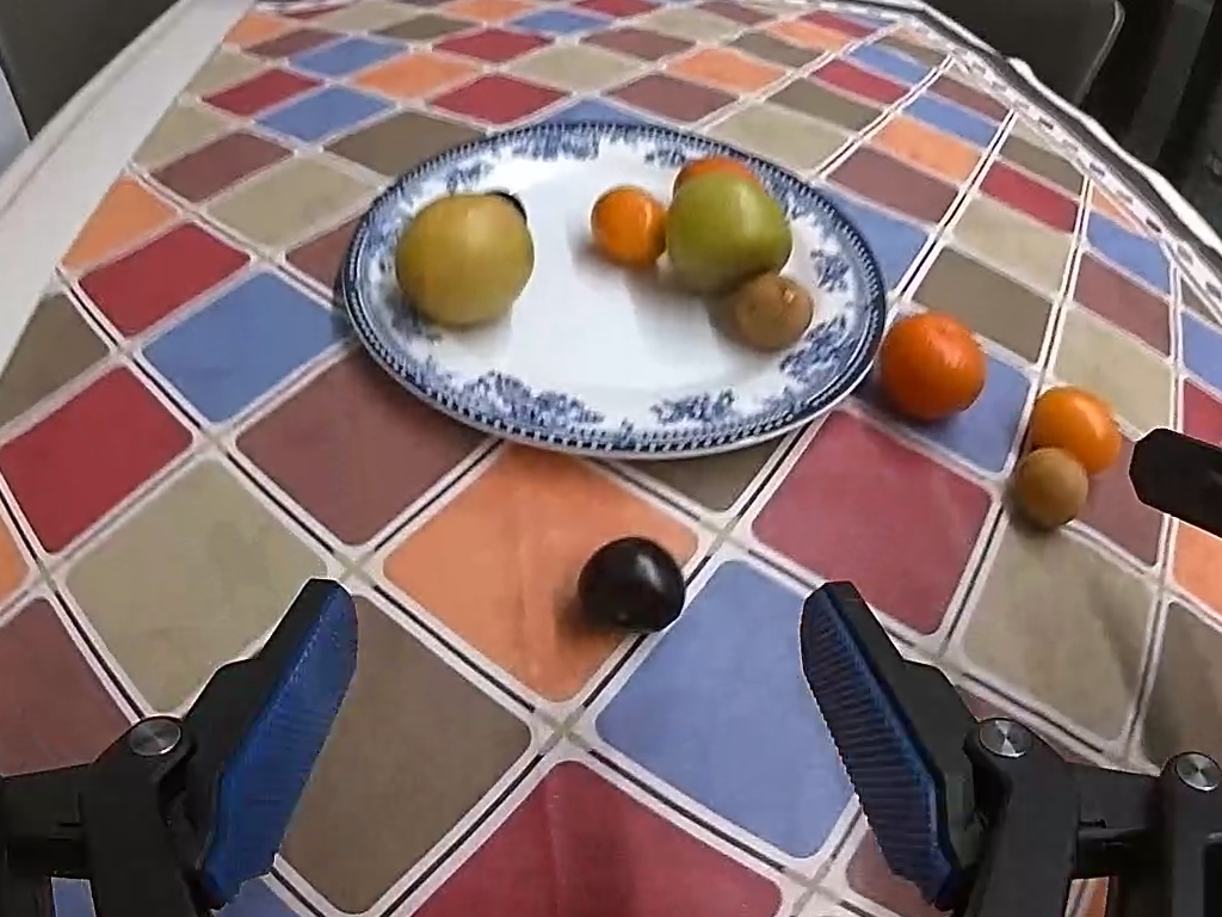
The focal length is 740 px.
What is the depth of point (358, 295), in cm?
26.1
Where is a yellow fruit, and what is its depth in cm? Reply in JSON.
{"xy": [1048, 481], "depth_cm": 20.6}
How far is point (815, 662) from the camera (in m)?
0.109
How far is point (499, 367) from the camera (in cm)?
24.6
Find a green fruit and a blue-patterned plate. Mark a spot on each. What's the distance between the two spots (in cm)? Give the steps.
Green fruit: pixel (464, 254), depth ≈ 23.8 cm
Blue-patterned plate: pixel (603, 362), depth ≈ 25.7 cm
Difference across the image ≈ 5.8 cm
Depth difference = 25.7 − 23.8 = 1.9 cm
Straight-line distance = √(difference across the image² + depth difference²) = √(5.8² + 1.9²) = 6.1 cm
